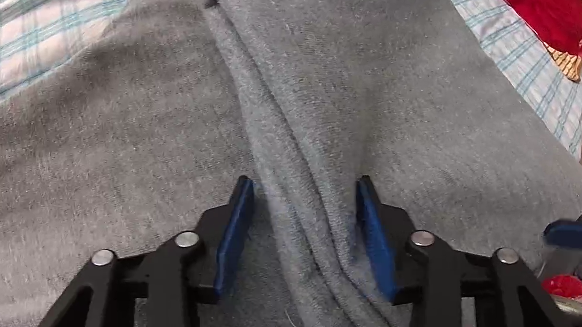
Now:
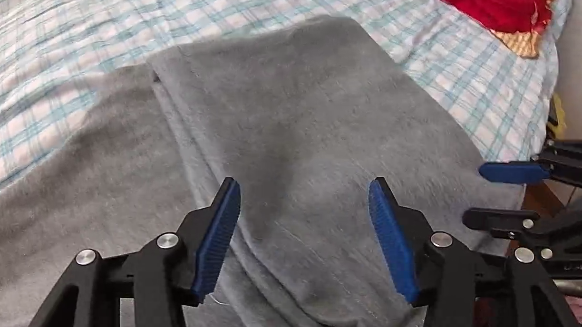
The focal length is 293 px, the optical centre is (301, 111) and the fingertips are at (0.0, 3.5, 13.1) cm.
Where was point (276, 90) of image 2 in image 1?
[365, 44]
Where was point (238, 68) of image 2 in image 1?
[324, 2]
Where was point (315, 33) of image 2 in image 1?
out of view
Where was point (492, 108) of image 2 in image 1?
[545, 120]
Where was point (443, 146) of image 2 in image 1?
[531, 140]
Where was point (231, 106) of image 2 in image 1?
[318, 51]
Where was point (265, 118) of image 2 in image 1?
[355, 74]
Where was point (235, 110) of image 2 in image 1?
[322, 57]
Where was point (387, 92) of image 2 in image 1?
[472, 75]
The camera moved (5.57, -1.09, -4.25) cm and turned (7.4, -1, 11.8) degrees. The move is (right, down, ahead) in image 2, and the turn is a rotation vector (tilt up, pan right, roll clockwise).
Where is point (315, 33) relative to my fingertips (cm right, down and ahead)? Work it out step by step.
Match in image 1: out of view, so can't triangulate
Depth by eye: about 25.0 cm
Right of the camera: about 1.1 cm
Down from the camera: about -6.8 cm
Offset = (right, down, depth) - fingertips = (1.1, -6.8, 25.0) - (0.0, 3.5, 13.1) = (1.1, -10.3, 11.9) cm
Between the fingers? no
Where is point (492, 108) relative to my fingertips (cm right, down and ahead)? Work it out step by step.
Match in image 1: (545, 120)
Lens distortion: too large to triangulate
Depth by eye: about 27.2 cm
Right of the camera: about 20.9 cm
Down from the camera: about -0.4 cm
Offset = (right, down, depth) - fingertips = (20.9, -0.4, 27.2) - (0.0, 3.5, 13.1) = (20.9, -3.9, 14.1) cm
Between the fingers? no
